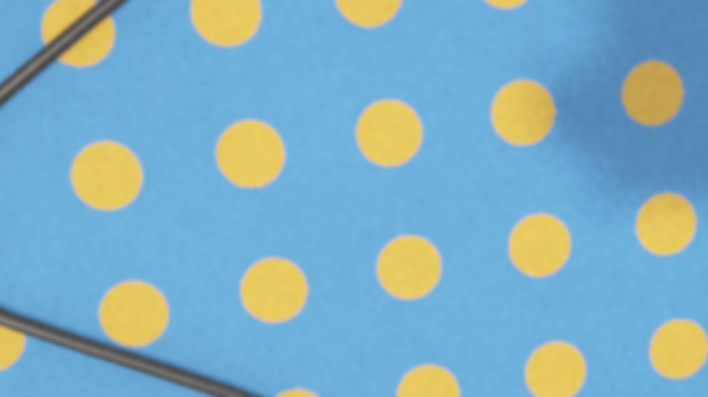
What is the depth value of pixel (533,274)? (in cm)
approximately 38.5 centimeters

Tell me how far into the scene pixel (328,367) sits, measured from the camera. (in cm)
approximately 38.3 centimeters

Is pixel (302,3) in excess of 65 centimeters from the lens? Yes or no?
no

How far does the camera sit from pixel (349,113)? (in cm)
approximately 37.3 centimeters

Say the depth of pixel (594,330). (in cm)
approximately 38.9 centimeters

